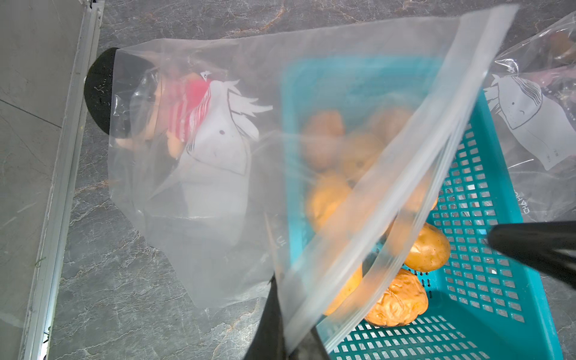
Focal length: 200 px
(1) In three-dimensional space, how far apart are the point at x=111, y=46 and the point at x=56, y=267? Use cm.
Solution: The distance is about 35.6 cm.
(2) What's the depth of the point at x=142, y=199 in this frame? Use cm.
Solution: About 30.0 cm.
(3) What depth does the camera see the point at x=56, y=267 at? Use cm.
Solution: I'd say 29.4 cm.
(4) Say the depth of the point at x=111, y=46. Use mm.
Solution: The point at x=111, y=46 sits about 371 mm away.
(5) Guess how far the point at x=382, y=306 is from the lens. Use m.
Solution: Estimated at 0.252 m.
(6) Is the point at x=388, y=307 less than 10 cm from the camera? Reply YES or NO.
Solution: NO
